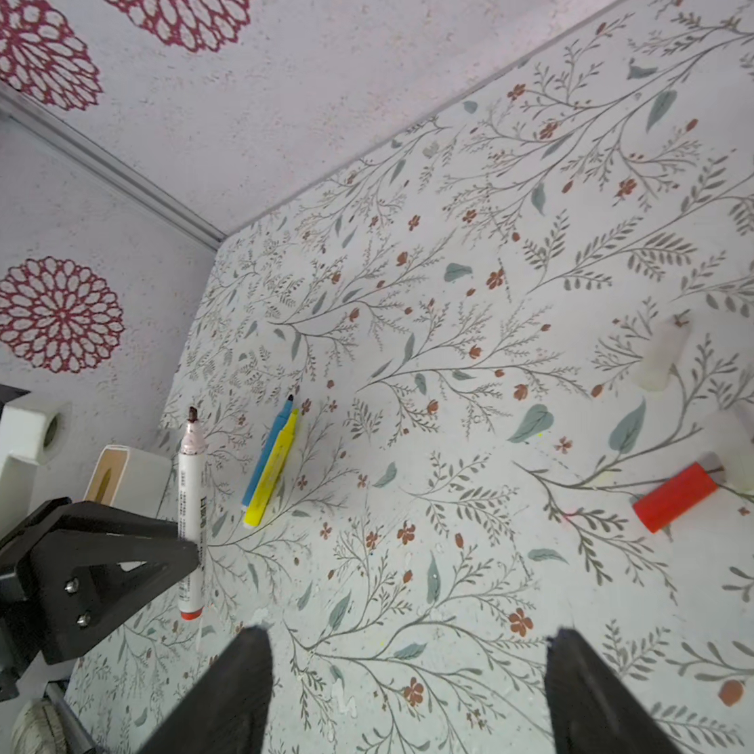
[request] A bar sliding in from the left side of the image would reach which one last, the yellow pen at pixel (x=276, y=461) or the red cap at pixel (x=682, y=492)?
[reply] the red cap
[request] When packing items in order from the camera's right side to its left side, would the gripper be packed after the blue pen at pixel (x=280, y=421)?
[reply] no
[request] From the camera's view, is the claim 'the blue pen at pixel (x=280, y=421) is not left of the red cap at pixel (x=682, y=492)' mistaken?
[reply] yes
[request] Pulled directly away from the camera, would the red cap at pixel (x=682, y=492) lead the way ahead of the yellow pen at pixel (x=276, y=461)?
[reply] no
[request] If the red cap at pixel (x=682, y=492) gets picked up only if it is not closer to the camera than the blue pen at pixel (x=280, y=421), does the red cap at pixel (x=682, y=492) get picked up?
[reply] no
